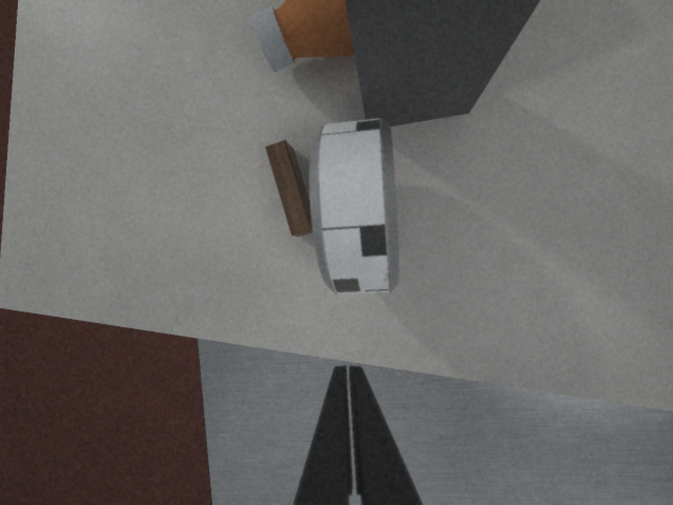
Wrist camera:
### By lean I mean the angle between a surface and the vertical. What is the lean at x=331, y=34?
31 deg.

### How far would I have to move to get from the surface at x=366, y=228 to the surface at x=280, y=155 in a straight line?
9.4 cm.

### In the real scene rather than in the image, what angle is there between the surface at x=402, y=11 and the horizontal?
90 deg.

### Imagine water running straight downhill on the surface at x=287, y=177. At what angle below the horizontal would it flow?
0 deg.

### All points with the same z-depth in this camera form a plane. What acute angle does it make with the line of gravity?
82 deg.

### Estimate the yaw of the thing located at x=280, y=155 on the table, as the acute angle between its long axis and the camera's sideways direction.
73 deg.

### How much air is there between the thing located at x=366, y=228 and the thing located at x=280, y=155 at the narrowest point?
1.2 cm.

